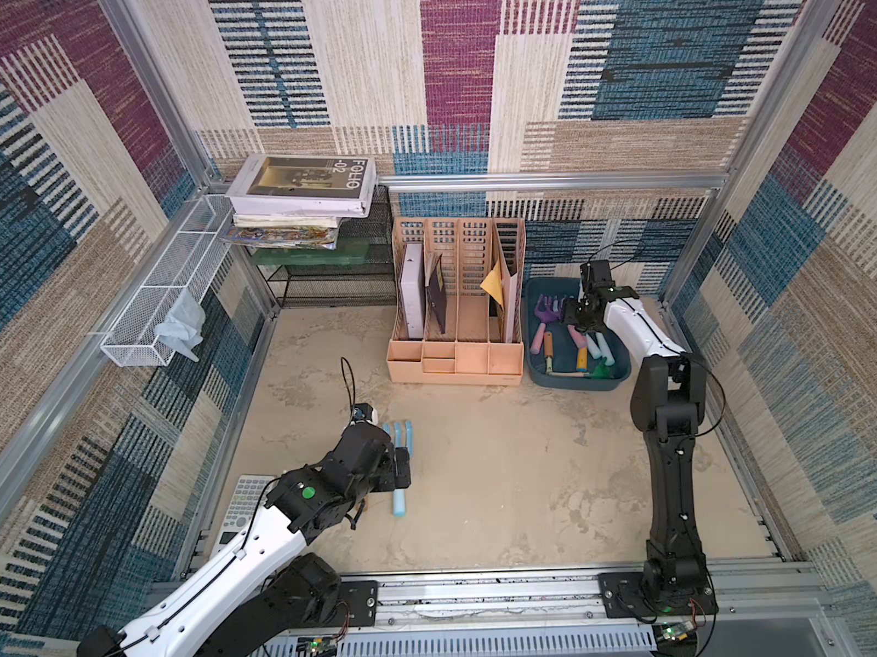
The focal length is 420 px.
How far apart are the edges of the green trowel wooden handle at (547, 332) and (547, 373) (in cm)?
11.8
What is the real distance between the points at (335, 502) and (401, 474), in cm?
18.1
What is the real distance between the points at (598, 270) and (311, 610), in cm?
80.6
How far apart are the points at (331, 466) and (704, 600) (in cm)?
70.3
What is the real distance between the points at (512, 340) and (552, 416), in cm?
21.0
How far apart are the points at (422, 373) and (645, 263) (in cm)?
71.3
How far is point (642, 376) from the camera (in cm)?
64.9
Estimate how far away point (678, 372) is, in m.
0.68
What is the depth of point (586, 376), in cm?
104.7
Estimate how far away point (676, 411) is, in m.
0.65
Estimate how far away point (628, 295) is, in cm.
80.0
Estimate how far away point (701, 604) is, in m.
0.74
